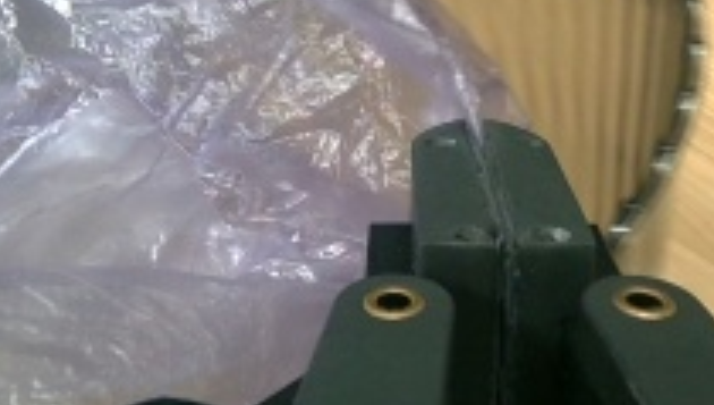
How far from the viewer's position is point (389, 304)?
0.076 meters

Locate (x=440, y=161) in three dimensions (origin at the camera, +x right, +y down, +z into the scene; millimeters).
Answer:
(12, -6, 102)

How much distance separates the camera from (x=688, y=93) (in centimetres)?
12.6

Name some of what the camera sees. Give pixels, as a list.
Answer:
- thin translucent purple plastic bag [66, 141]

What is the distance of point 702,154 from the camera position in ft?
1.395

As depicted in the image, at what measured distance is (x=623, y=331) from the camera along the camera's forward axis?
0.067 m

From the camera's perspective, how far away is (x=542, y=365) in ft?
0.271

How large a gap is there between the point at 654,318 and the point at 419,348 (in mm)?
23

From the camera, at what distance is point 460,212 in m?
0.087

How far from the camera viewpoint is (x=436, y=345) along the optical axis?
0.219 feet

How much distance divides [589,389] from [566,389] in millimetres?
10

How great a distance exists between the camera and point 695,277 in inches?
14.75

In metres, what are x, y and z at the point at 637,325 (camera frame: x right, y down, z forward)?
(0.026, 0.011, 0.068)
